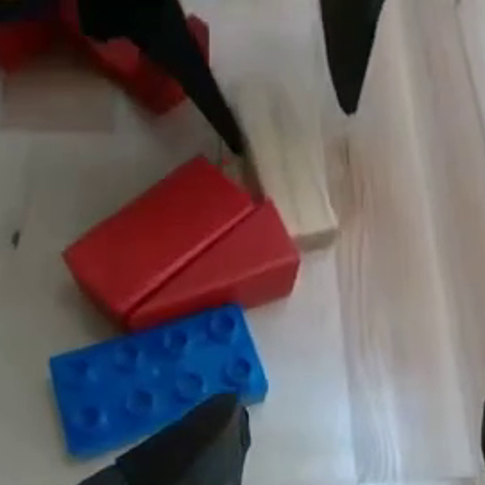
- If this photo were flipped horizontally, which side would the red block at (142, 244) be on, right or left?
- right
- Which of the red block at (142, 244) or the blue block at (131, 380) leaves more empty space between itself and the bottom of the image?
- the red block
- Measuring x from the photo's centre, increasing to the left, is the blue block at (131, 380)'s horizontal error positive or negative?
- positive
